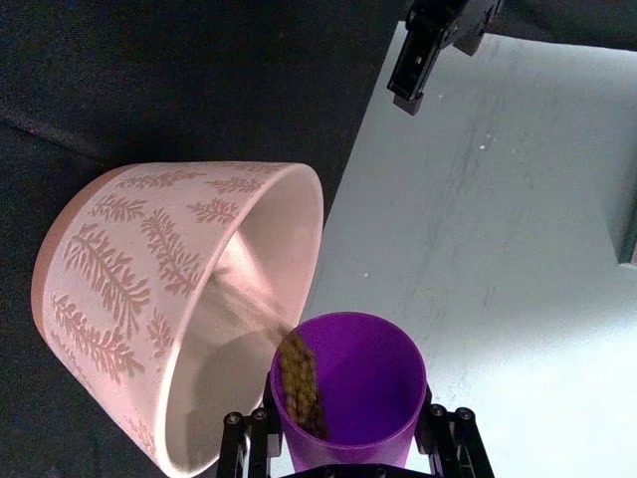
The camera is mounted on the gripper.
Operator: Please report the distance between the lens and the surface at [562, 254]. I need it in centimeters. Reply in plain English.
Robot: Approximately 73.8 cm.
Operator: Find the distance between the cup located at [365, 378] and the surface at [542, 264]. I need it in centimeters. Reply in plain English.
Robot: Estimated: 70.7 cm.
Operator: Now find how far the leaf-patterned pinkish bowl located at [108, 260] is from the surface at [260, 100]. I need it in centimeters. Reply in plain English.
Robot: They're about 17.5 cm apart.
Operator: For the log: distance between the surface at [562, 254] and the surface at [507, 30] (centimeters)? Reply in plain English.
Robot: I'd say 43.9 cm.
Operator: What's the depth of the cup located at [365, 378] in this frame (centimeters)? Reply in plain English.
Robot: Maybe 16.6 cm.
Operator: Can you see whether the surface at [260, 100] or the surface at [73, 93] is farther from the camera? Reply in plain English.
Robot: That's the surface at [260, 100].
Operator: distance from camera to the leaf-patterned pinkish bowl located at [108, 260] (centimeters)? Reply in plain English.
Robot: 12.8 cm, roughly.
